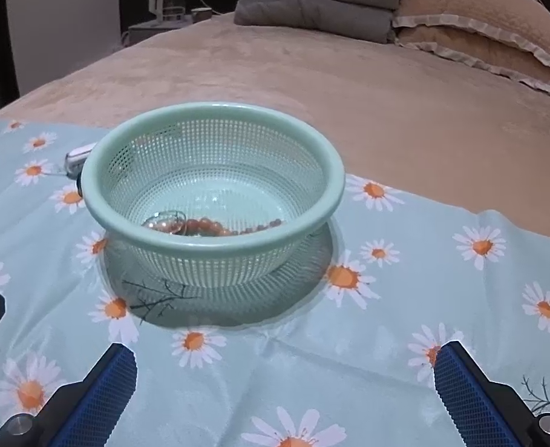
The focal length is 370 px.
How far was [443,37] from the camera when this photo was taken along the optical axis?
1134 millimetres

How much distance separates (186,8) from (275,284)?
1.892 metres

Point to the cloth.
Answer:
(402,384)

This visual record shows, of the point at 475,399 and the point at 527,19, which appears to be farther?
the point at 527,19

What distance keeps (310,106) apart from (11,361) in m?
0.537

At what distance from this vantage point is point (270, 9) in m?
1.234

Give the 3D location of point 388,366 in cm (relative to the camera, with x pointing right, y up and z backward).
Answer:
(8.1, -10.1, -24.3)

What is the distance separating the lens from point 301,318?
0.270 meters

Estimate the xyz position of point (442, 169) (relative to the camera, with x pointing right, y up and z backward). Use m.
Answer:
(0.222, 0.073, -0.457)

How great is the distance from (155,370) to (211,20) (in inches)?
55.78

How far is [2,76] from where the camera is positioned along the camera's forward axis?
4.447 feet

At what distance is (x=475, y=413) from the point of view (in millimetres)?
76

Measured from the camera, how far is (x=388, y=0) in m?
1.122

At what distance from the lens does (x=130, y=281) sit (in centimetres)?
29.0

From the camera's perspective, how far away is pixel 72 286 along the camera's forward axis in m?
0.277

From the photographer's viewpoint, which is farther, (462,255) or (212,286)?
(462,255)

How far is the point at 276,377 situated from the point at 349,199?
21.2cm

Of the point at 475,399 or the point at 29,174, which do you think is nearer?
the point at 475,399
